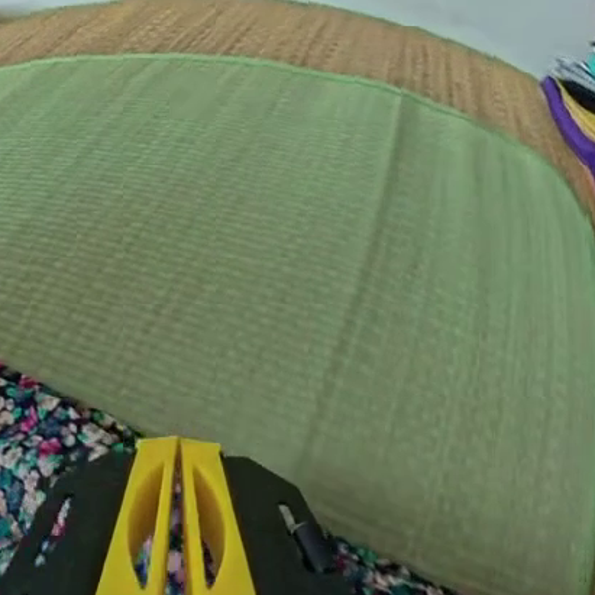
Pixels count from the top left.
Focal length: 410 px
- pixel (258, 148) distance from lens (inches): 20.3
- additional distance pixel (51, 287) beyond pixel (18, 391) (inches): 3.7
- estimated depth of pixel (362, 201) (inches): 18.9
